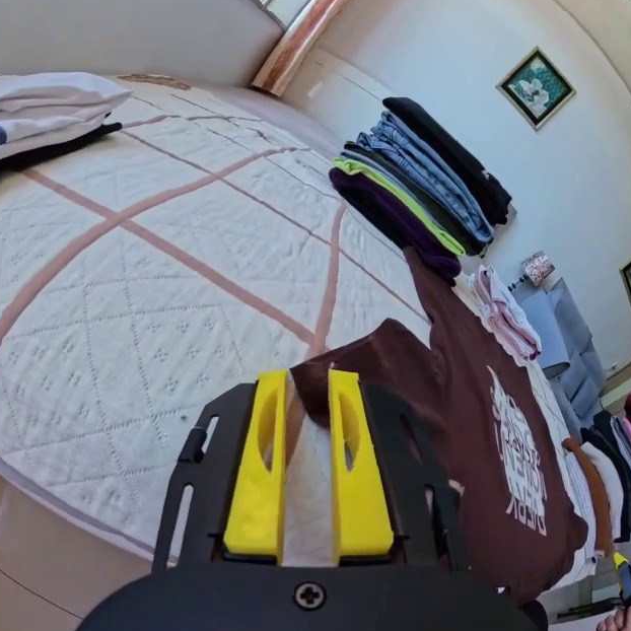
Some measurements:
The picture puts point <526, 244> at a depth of 242.6 cm.
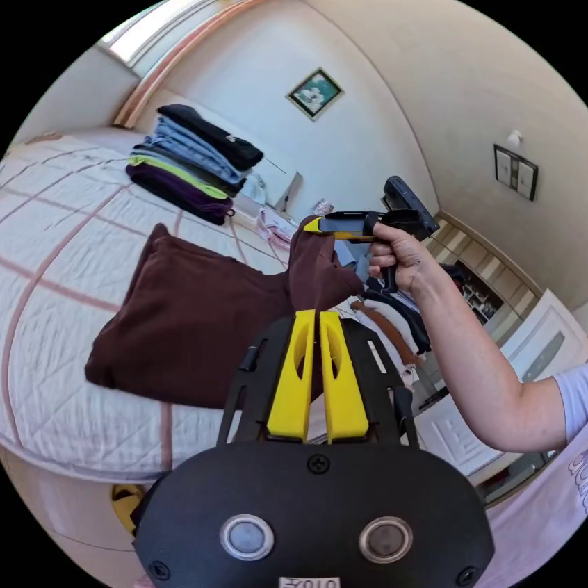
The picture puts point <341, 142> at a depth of 233.7 cm.
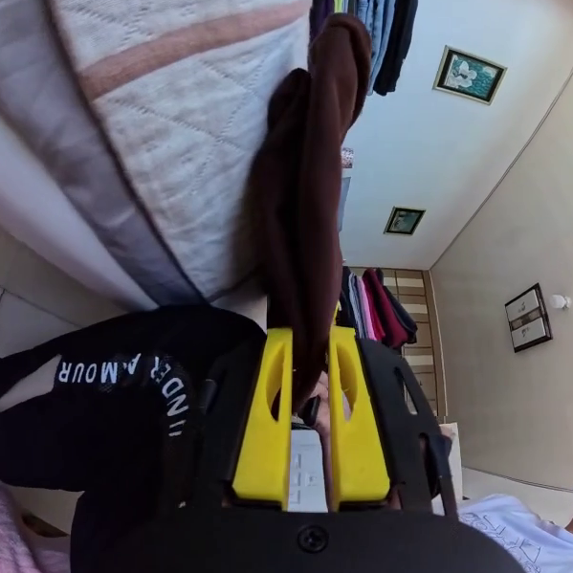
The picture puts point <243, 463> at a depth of 6.2 cm.
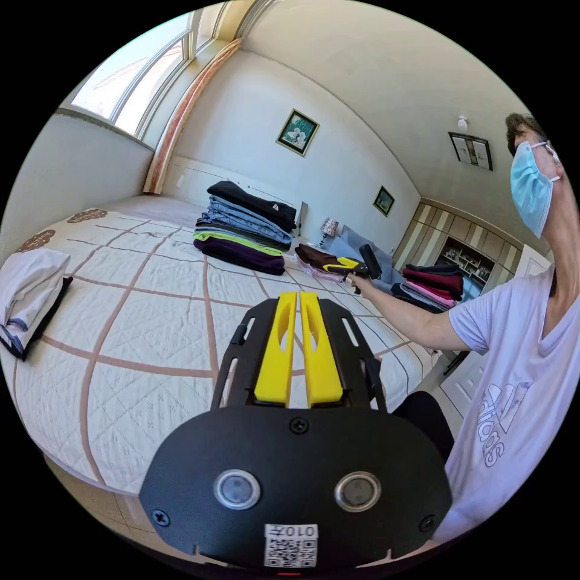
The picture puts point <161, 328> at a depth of 26.8 cm.
